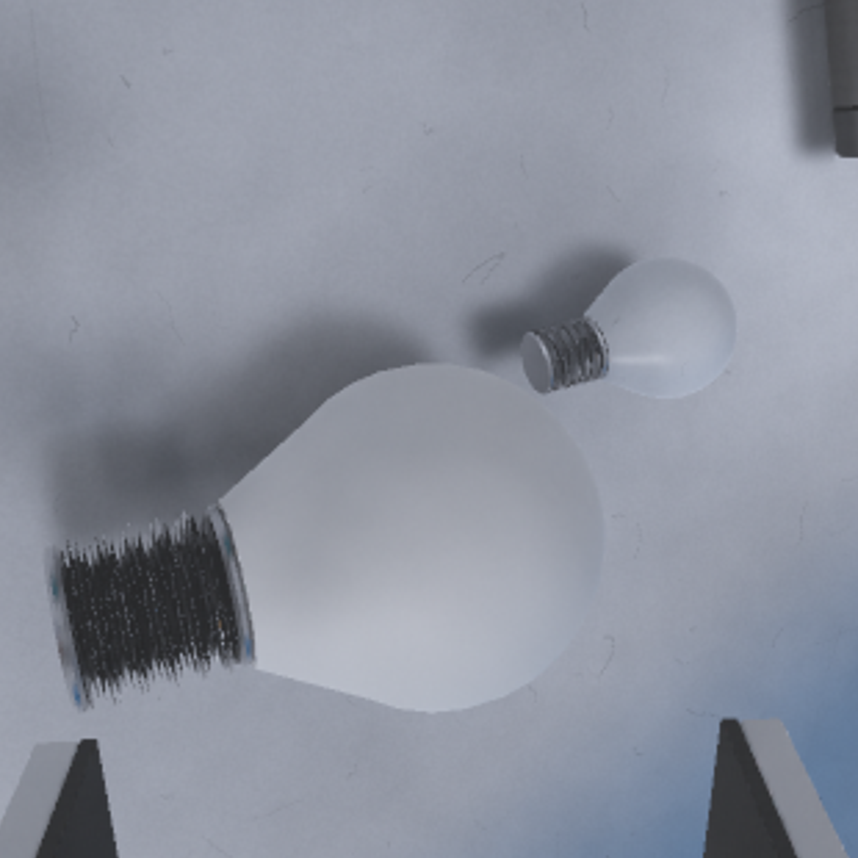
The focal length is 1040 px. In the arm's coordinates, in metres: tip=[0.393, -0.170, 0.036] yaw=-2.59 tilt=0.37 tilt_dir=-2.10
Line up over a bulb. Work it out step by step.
Bulb: at (361, 554)
Going straight down, the gripper lands at: (328, 656)
Error right in the picture ≈ 0.005 m
Error up in the picture ≈ 0.016 m
Picture right, in the arm's axes = (cos(yaw), sin(yaw)) = (cos(-2.59), sin(-2.59)) = (-0.852, -0.524)
Picture up, in the arm's axes = (-sin(yaw), cos(yaw)) = (0.524, -0.852)
Move = error right * picture right + error up * picture up = 0.005 * (-0.852, -0.524) + 0.016 * (0.524, -0.852) = (0.004, -0.016) m
Target = tip + move = (0.393, -0.170) + (0.004, -0.016) = (0.397, -0.186) m
Distance to move = sqrt(0.004^2 + (-0.016)^2) = 0.016 m
Lined up before the move (within 0.02 m)? 0.016 < 0.02, so yes
